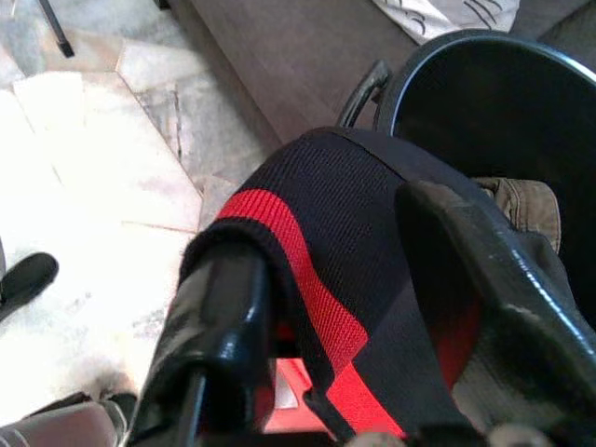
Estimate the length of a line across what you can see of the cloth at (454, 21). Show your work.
Physical size ~ 20.7 cm
Opposite edges: (396, 21), (513, 21)
Size in pixels = 513 - 396 = 117 px
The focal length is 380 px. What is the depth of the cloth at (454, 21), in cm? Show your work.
Distance = focal length * physical size / size in pixels = 380 * 20.7 / 117 = 67.2 cm
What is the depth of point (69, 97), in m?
0.911
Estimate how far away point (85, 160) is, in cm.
86.7
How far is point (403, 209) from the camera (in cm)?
9.0
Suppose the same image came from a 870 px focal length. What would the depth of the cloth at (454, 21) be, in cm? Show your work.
Distance = focal length * physical size / size in pixels = 870 * 20.7 / 117 = 153.9 cm
